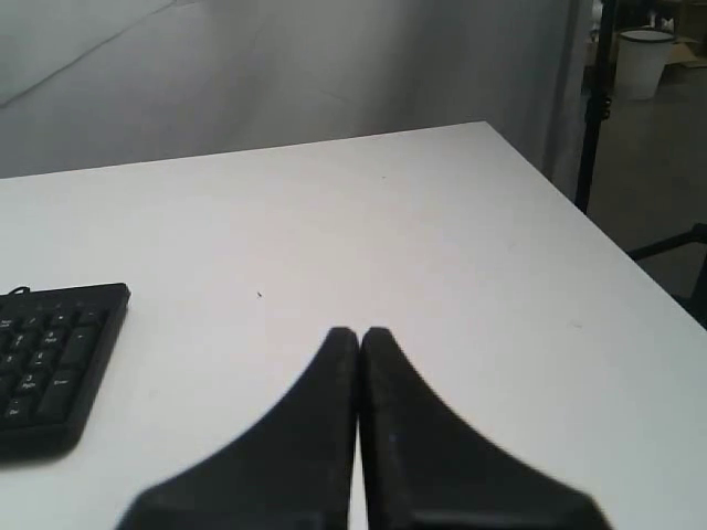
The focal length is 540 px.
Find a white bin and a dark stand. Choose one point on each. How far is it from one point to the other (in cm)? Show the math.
White bin: pixel (643, 61), depth ≈ 259.4 cm
Dark stand: pixel (591, 99), depth ≈ 89.8 cm
Gap in the image plane ≈ 116.3 cm
Depth gap = 259.4 - 89.8 = 169.6 cm
Distance = sqrt(gap in the image plane^2 + depth gap^2) = sqrt(116.3^2 + 169.6^2) = 205.6 cm
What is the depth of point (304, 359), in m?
0.360
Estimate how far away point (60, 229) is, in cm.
51.7
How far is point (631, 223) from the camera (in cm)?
183.3
